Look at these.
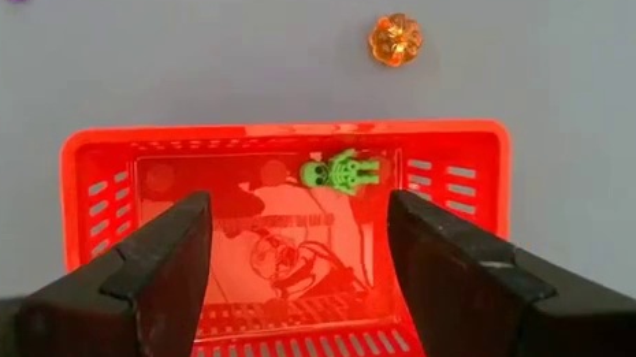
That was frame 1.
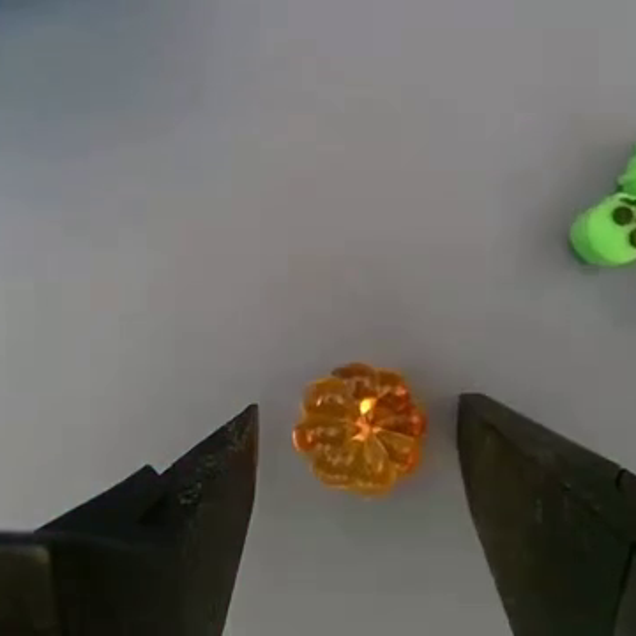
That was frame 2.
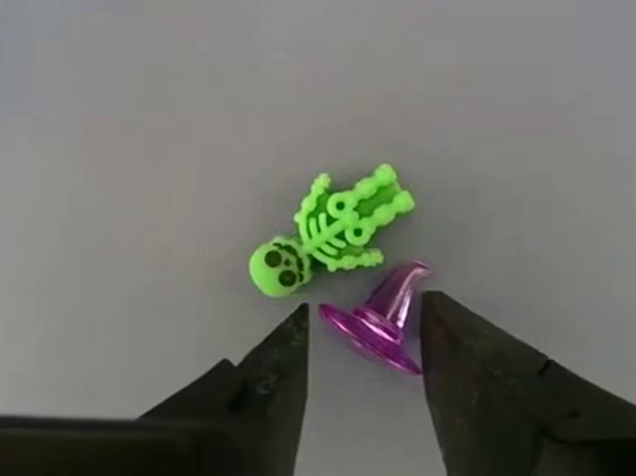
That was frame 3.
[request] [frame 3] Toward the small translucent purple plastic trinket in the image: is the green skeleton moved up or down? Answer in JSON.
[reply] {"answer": "down"}
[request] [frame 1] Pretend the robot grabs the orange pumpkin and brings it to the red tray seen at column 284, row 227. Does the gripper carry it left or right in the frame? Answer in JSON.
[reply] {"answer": "left"}
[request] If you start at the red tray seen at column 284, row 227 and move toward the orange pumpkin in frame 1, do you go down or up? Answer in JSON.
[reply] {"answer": "up"}
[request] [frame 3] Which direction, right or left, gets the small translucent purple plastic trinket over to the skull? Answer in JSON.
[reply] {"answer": "left"}
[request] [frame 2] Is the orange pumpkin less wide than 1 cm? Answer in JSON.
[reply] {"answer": false}
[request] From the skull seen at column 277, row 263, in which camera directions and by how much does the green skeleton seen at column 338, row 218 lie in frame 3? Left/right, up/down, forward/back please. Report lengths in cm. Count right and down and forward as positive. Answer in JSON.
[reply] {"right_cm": 1.2, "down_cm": -0.9, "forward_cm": 0.0}
